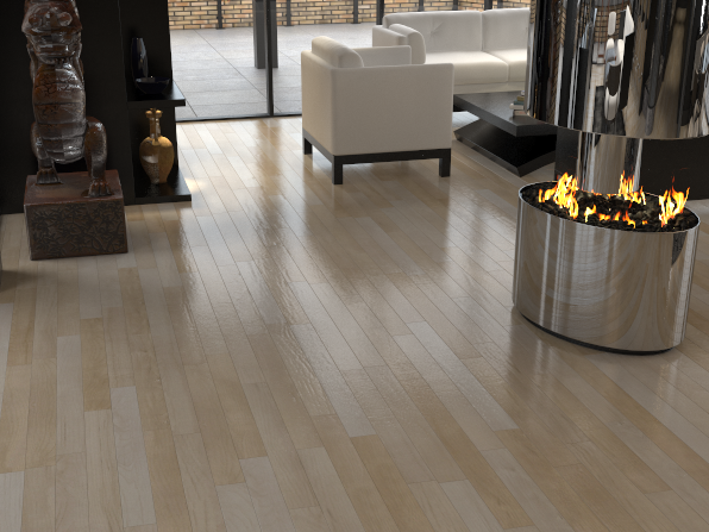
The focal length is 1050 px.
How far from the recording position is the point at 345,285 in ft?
16.9

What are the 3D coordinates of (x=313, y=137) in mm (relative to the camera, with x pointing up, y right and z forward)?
(901, -293, 7495)

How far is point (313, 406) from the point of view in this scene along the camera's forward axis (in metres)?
3.88

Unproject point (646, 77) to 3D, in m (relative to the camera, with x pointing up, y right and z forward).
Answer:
(0.69, 1.07, 3.96)

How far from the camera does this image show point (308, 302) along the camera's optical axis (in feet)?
16.1

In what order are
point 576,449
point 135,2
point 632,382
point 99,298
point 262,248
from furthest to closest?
point 135,2, point 262,248, point 99,298, point 632,382, point 576,449

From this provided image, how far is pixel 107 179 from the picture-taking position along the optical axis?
19.4ft

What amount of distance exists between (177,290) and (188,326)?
48cm

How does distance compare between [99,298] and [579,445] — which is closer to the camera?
[579,445]

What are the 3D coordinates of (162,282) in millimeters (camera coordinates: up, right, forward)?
(-83, -953, 5182)

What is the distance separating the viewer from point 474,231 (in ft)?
19.6

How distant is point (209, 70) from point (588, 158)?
5279 mm

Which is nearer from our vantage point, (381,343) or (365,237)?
(381,343)

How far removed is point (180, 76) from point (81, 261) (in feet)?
12.5

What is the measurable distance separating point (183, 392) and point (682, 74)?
219 cm

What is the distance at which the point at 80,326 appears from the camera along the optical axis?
4.65m

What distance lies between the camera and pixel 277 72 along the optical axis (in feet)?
30.1

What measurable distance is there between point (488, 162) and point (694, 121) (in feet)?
11.8

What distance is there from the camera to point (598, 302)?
14.1 ft

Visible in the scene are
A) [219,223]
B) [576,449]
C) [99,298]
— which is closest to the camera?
[576,449]

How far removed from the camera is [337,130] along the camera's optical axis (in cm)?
688

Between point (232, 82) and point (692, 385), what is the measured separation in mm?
5921

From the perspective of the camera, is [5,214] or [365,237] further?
[5,214]
